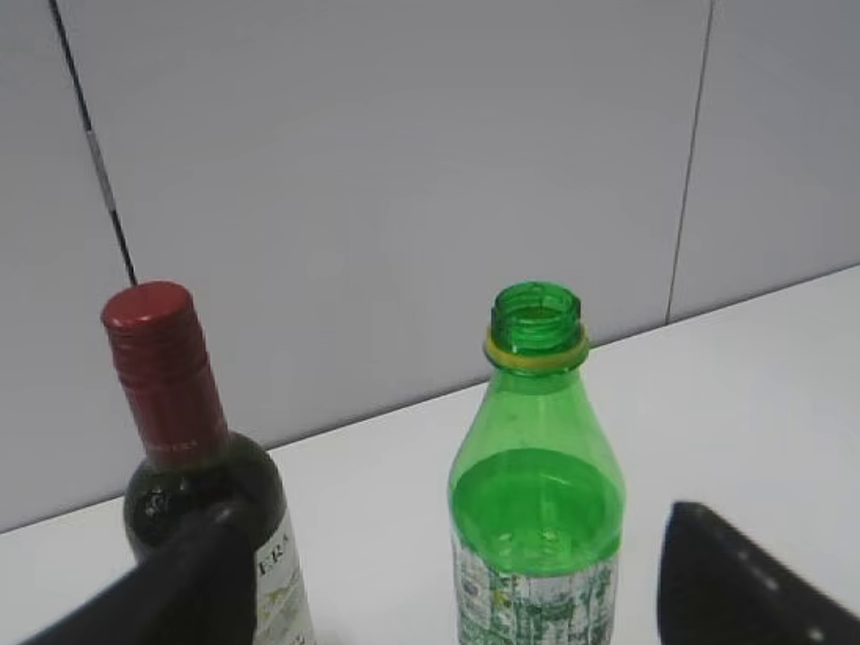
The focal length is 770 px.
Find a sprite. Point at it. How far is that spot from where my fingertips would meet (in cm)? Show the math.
Where the fingertips would meet: at (455, 562), depth: about 12.0 cm
Sprite: at (539, 630), depth: about 26.9 cm
Forward = object depth - fingertip depth = 26.9 - 12.0 = 14.9 cm
Right of the fingertips: about 3.2 cm
Down from the fingertips: about 6.4 cm
Straight-line distance = sqrt(forward^2 + right^2 + down^2) = sqrt(14.9^2 + 3.2^2 + 6.4^2) = 16.5 cm
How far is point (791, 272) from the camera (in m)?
0.71
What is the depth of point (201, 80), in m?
0.42
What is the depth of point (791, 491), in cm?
49.6
